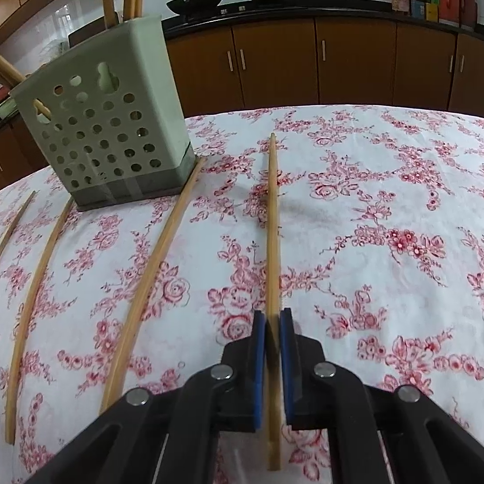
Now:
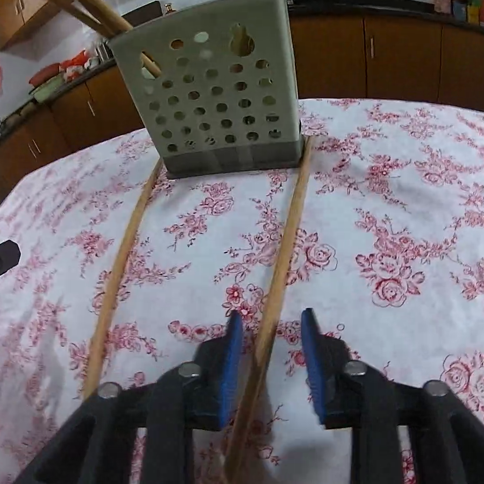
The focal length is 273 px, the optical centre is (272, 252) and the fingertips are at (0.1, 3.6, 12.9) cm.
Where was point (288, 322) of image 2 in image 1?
[138, 357]
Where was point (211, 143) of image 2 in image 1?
[104, 177]
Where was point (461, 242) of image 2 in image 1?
[340, 268]
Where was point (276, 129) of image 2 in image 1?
[155, 159]
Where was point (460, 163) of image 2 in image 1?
[368, 169]
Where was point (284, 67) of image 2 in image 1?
[149, 99]
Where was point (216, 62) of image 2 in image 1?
[91, 102]
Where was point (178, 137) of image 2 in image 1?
[77, 173]
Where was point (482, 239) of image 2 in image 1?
[372, 261]
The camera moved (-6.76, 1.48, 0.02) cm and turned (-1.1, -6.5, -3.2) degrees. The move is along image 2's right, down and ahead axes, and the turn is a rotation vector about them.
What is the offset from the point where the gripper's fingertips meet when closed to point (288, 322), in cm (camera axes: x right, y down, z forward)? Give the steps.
Match in image 1: (138, 357)
Lens distortion: too large to triangulate
Depth ≈ 13.3 cm
Right of the camera = (x − centre x) × depth ÷ focal length = (288 − 272) × 13.3 ÷ 273 = 0.8 cm
Down from the camera = (y − centre y) × depth ÷ focal length = (322 − 252) × 13.3 ÷ 273 = 3.4 cm
From the fingertips = (right, down, depth) − fingertips = (0.8, 3.4, 13.3) − (0.1, 3.6, 12.9) = (0.7, -0.2, 0.4) cm
If I closed now, would that point be between the fingertips? yes
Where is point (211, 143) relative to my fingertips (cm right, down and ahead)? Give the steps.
Match in image 1: (104, 177)
Lens distortion: too large to triangulate
Depth ≈ 20.8 cm
Right of the camera ≈ -5.0 cm
Down from the camera ≈ -9.0 cm
From the fingertips = (right, down, depth) − fingertips = (-5.0, -9.0, 20.8) − (0.1, 3.6, 12.9) = (-5.1, -12.6, 7.9) cm
If I closed now, would that point be between the fingertips? no
